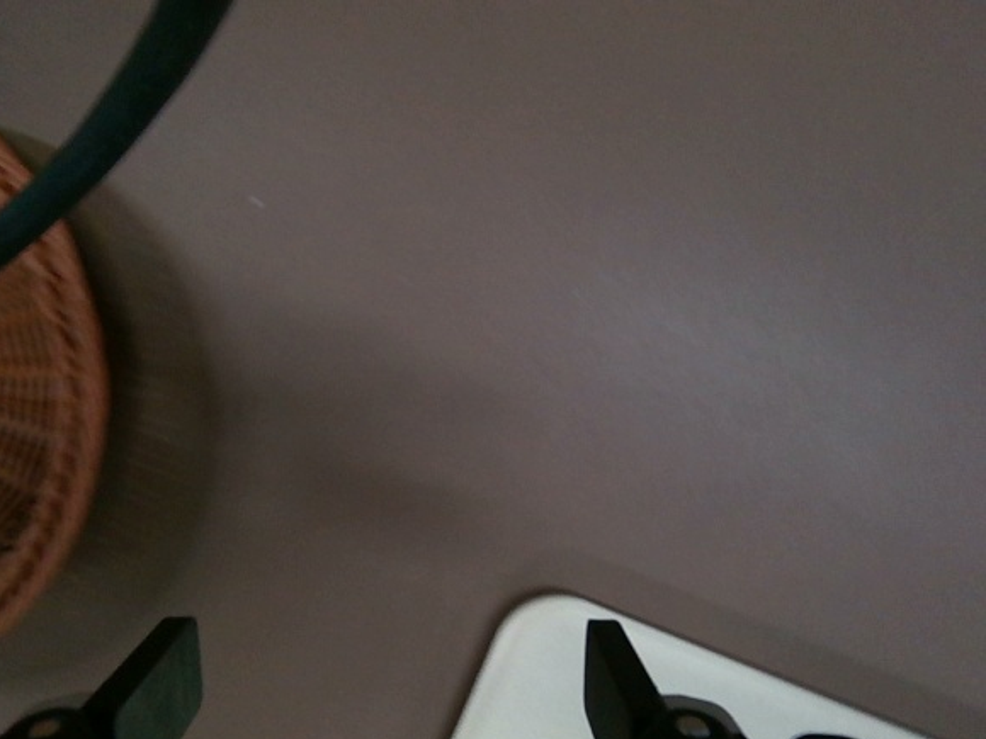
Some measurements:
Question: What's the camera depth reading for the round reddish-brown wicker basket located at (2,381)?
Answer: 0.321 m

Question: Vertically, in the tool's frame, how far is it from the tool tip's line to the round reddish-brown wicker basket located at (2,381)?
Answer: up 0.043 m

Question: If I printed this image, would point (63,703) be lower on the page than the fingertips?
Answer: yes

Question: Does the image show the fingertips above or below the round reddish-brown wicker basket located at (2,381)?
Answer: below

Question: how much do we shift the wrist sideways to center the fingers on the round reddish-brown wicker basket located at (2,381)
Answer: left 0.205 m

